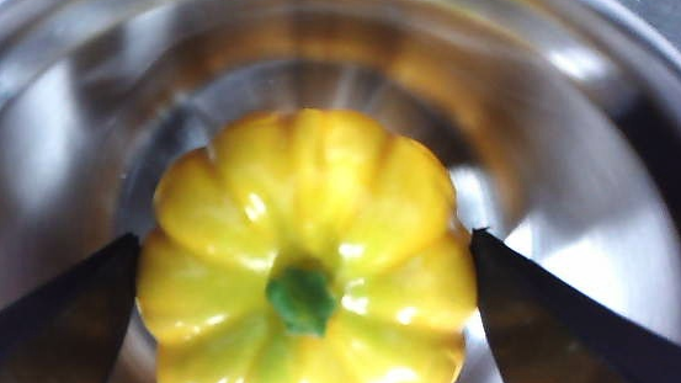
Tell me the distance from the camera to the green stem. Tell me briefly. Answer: Somewhere near 9.6 centimetres.
